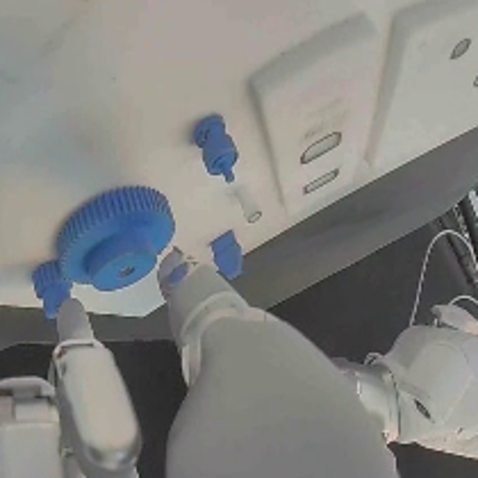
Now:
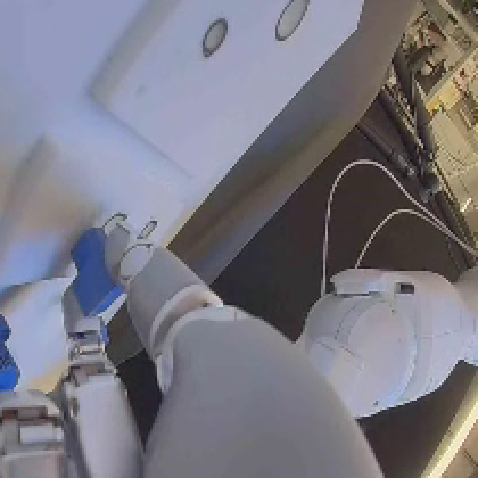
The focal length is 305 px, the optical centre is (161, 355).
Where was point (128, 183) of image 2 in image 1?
[356, 115]
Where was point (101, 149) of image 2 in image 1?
[368, 67]
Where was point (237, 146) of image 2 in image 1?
[397, 158]
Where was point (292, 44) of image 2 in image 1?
[471, 95]
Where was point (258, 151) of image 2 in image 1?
[395, 179]
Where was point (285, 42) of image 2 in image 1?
[471, 90]
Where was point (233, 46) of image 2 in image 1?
[457, 66]
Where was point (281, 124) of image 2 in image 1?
[418, 165]
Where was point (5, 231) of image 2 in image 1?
[301, 59]
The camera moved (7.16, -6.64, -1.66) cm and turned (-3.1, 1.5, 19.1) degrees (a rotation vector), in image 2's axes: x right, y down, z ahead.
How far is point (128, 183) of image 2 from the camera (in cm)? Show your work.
Same point in image 1: (356, 115)
Lens distortion: too large to triangulate
Estimated depth ≈ 12.9 cm
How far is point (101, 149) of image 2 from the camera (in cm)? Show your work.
Same point in image 1: (368, 67)
Lens distortion: too large to triangulate
Estimated depth ≈ 10.4 cm
